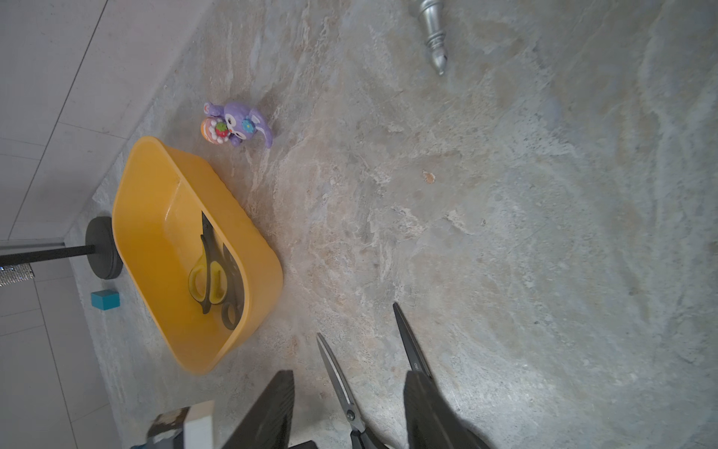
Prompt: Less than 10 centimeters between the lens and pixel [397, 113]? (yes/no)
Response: no

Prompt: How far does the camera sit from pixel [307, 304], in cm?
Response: 28.7

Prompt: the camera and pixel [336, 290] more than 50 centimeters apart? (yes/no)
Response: no

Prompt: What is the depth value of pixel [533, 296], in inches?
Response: 7.4

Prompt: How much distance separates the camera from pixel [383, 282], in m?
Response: 0.242

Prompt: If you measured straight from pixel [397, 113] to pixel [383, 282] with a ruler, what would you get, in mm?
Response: 144

